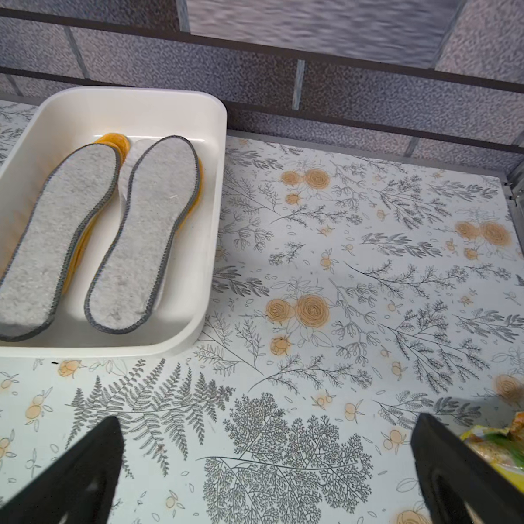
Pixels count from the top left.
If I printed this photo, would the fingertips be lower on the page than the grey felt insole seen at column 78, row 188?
Yes.
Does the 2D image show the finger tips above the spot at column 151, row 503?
Yes.
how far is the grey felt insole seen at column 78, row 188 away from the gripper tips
My estimate: 15.2 inches.
